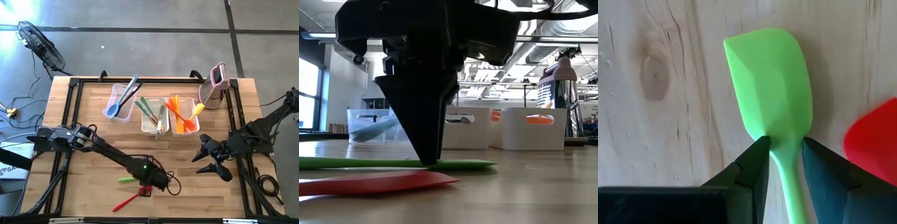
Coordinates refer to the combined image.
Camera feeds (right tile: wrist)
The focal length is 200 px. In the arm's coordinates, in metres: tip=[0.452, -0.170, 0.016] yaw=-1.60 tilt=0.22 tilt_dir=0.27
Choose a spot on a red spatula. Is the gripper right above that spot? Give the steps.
Red spatula: pixel (892, 146)
Going straight down, the gripper lands at: (784, 149)
Offset right in the picture ≈ 0.055 m
Offset up in the picture ≈ 0.003 m
Picture right, in the arm's axes = (cos(yaw), sin(yaw)) = (cos(-1.60), sin(-1.60)) = (-0.029, -1.000)
Picture up, in the arm's axes = (-sin(yaw), cos(yaw)) = (1.000, -0.029)
Move = offset right × picture right + offset up × picture up = 0.055 × (-0.029, -1.000) + 0.003 × (1.000, -0.029) = (0.001, -0.055) m
Goal = tip + move = (0.452, -0.170) + (0.001, -0.055) = (0.453, -0.225) m
Length of the move = √(0.001² + (-0.055)²) = 0.055 m
Lined up (within 0.02 m)? 0.055 ≥ 0.02, so no
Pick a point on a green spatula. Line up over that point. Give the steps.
Green spatula: pixel (771, 84)
Going straight down, the gripper lands at: (784, 149)
Offset right in the picture ≈ -0.007 m
Offset up in the picture ≈ 0.035 m
Picture right, in the arm's axes = (cos(yaw), sin(yaw)) = (cos(-1.60), sin(-1.60)) = (-0.029, -1.000)
Picture up, in the arm's axes = (-sin(yaw), cos(yaw)) = (1.000, -0.029)
Move = offset right × picture right + offset up × picture up = -0.007 × (-0.029, -1.000) + 0.035 × (1.000, -0.029) = (0.035, 0.006) m
Goal = tip + move = (0.452, -0.170) + (0.035, 0.006) = (0.487, -0.164) m
Length of the move = √(0.035² + 0.006²) = 0.036 m
Lined up before the move (within 0.02 m)? 0.036 ≥ 0.02, so no
